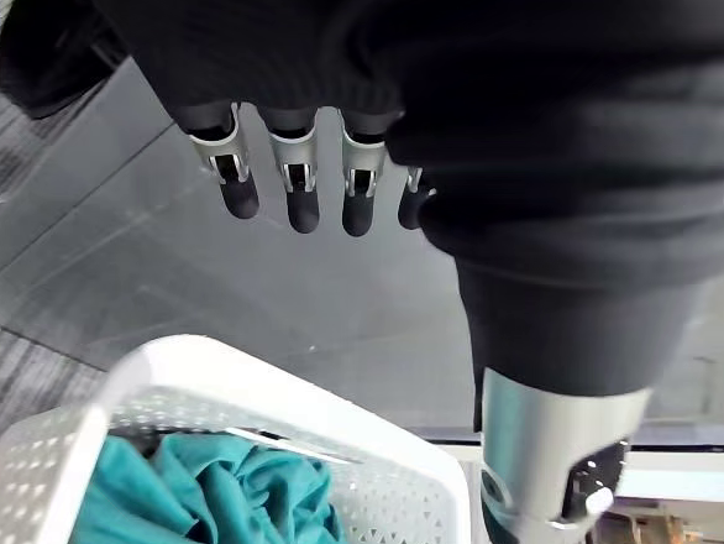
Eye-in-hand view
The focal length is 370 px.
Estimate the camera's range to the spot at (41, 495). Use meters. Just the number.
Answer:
0.140
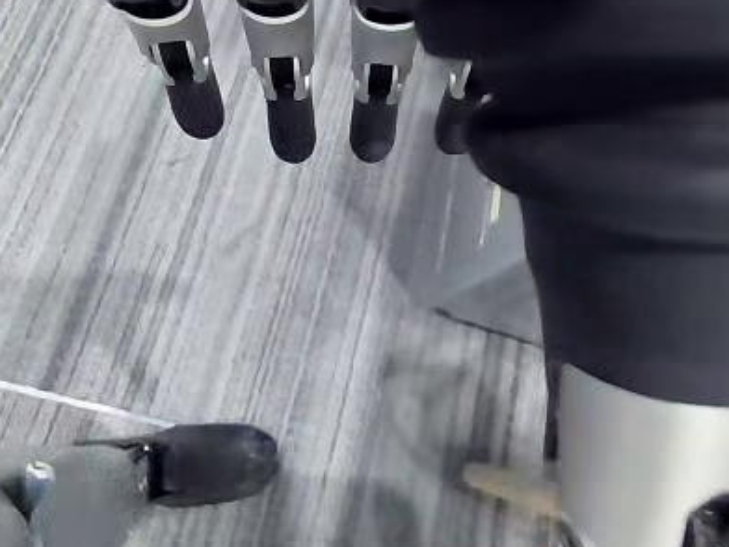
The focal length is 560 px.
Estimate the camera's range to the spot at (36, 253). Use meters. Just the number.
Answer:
0.534
